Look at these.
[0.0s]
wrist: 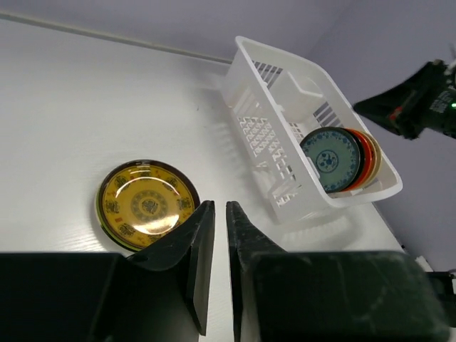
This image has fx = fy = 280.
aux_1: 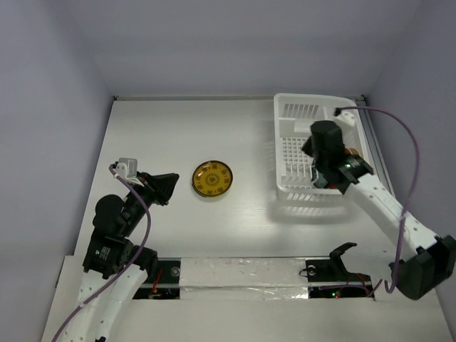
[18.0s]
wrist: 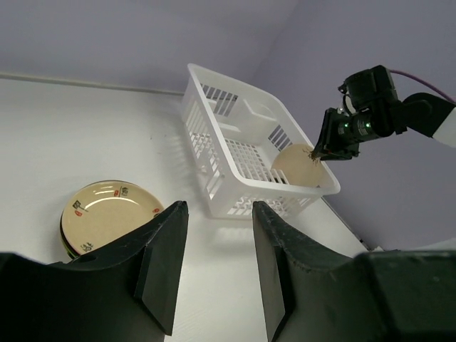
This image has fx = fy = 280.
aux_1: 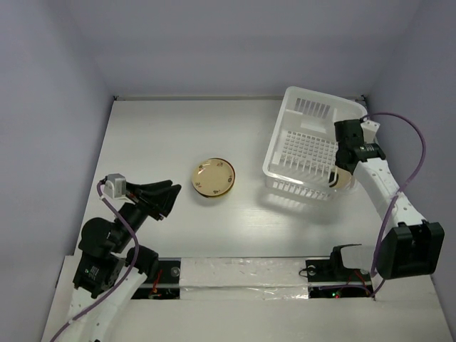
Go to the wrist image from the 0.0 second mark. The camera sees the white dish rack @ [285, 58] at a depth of 676 millimeters.
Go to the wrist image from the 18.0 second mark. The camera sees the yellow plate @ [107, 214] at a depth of 454 millimeters.
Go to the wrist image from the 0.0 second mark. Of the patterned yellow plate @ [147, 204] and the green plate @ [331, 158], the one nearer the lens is the patterned yellow plate.
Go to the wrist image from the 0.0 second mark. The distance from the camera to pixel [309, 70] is 736 millimeters.
